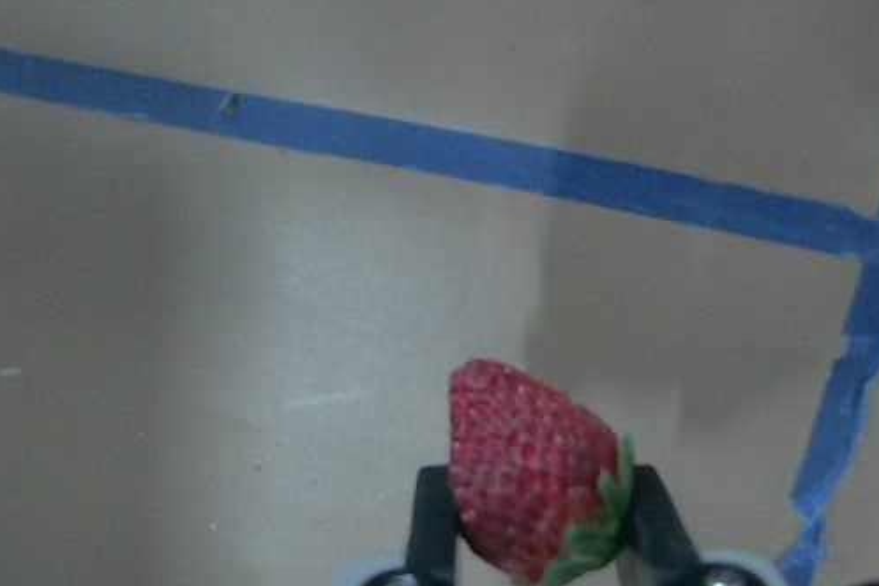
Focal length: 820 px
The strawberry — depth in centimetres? 12.8 cm
